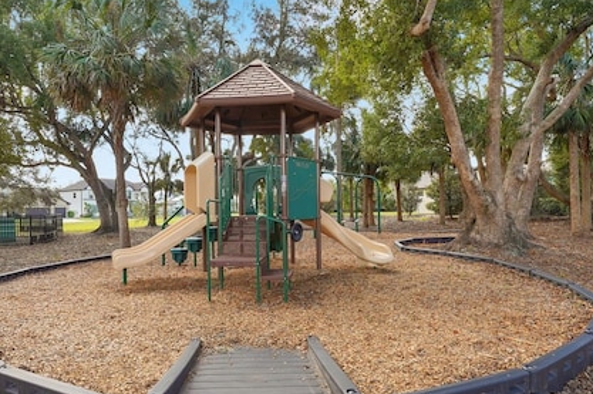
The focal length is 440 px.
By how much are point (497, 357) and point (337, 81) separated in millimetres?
11642

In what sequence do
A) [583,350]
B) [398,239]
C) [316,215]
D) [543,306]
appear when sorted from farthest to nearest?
[398,239] → [316,215] → [543,306] → [583,350]

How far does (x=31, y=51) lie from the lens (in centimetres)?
1537

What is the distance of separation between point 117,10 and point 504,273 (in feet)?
40.6

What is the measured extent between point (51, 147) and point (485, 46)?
17.8 metres

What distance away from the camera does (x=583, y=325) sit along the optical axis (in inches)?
203

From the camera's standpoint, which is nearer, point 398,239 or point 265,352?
point 265,352

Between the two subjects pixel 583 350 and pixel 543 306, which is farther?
pixel 543 306

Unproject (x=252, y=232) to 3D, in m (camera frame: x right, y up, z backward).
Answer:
(-0.76, -0.60, -7.27)

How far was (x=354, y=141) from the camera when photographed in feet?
82.3

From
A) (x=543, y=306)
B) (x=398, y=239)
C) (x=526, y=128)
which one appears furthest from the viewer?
(x=398, y=239)

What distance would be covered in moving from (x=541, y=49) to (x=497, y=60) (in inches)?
138

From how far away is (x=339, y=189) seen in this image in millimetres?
8895

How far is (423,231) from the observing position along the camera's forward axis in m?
20.1

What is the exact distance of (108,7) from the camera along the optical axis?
12633mm

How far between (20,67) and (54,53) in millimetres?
5048

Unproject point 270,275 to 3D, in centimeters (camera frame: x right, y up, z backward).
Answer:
(-42, -123, -679)

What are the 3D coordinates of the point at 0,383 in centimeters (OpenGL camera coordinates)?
(-235, -148, -324)

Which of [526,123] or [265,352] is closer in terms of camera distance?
[265,352]

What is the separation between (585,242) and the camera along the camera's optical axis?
47.1ft

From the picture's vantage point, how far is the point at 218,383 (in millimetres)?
3567

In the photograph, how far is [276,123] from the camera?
9.55m

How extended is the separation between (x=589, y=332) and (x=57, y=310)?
627 cm
